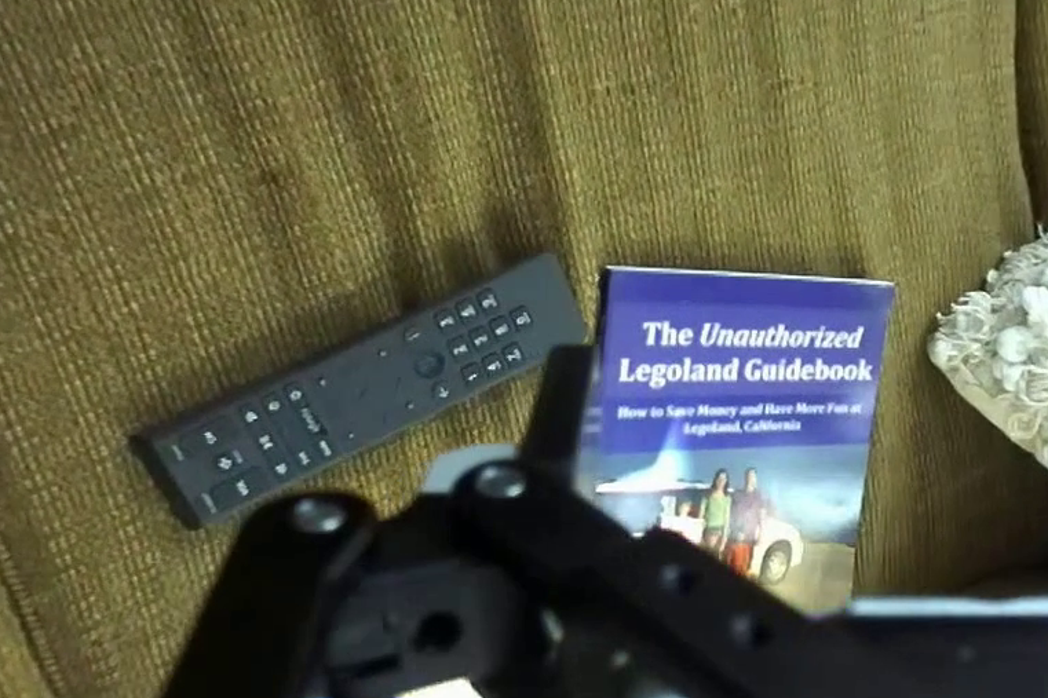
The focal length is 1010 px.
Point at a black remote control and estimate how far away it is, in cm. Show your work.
Location: (365, 391)
Opposite edges: (161, 487), (575, 302)
Size in the image = √((575 − 161)² + (487 − 302)²) = 453 px
True size ≈ 17.8 cm
Distance from the camera = focal length × true size ÷ size in the image = 1010 × 17.8 ÷ 453 = 39.7 cm
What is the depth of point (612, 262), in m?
0.463
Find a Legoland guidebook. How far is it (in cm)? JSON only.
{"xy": [738, 434], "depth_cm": 49.8}
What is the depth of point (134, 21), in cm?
37.1
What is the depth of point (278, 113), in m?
0.394
